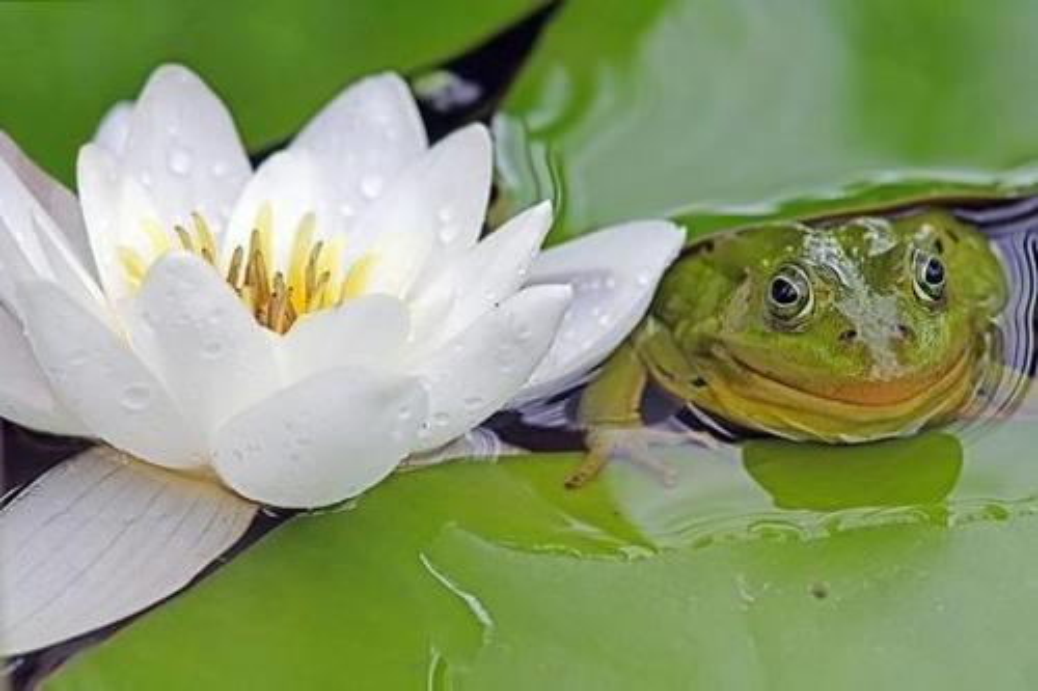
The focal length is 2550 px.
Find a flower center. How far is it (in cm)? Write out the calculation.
Pixel: (258, 268)
Edges: (119, 247), (364, 285)
Size in the image = √((364 - 119)² + (285 - 247)²) = 248 px
Actual size ≈ 2.6 cm
Depth = focal length × actual size / size in the image = 2550 × 2.6 / 248 = 26.7 cm
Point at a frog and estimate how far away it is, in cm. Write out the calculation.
Pixel: (808, 333)
Edges: (584, 391), (1003, 283)
Size in the image = √((1003 - 584)² + (391 - 283)²) = 433 px
Actual size ≈ 4.9 cm
Depth = focal length × actual size / size in the image = 2550 × 4.9 / 433 = 28.9 cm
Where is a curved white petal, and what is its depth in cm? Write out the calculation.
Pixel: (320, 438)
Edges: (221, 474), (424, 401)
Size in the image = √((424 - 221)² + (474 - 401)²) = 216 px
Actual size ≈ 2.1 cm
Depth = focal length × actual size / size in the image = 2550 × 2.1 / 216 = 24.8 cm
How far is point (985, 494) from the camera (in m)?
0.260
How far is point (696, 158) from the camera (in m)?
0.310
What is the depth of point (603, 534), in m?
0.257
